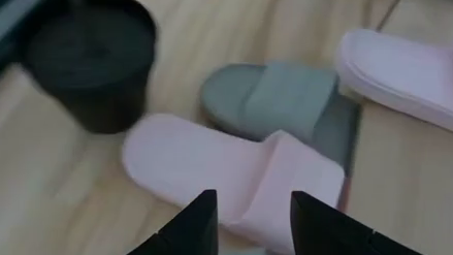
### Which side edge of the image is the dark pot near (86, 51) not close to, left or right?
right

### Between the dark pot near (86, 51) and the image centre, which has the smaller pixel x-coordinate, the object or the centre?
the object

